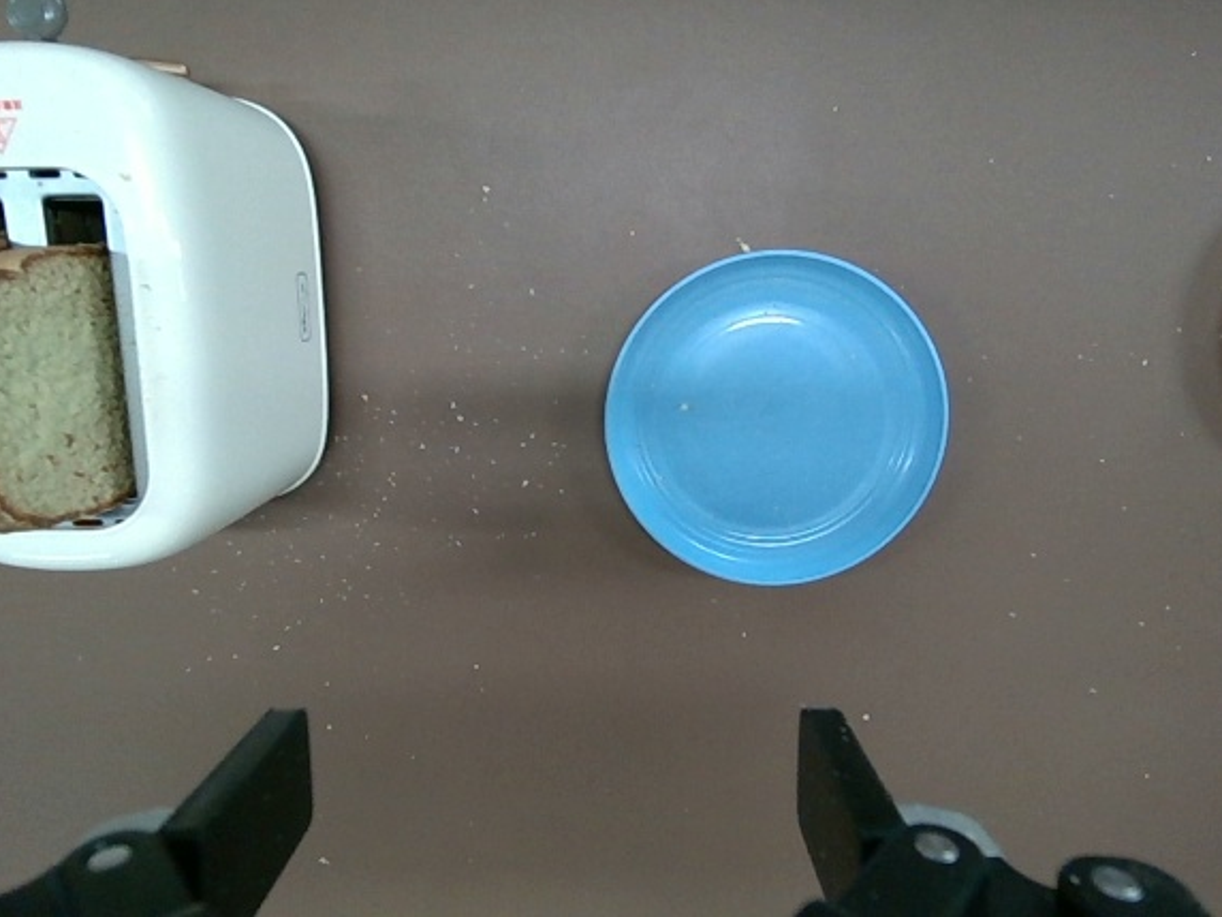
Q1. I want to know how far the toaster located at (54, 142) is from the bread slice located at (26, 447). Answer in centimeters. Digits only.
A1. 12.2

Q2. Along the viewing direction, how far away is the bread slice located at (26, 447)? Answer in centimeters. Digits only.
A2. 30.4

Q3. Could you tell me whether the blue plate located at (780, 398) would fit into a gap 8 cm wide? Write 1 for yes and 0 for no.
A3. 0

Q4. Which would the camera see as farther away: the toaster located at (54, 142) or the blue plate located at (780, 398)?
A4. blue plate

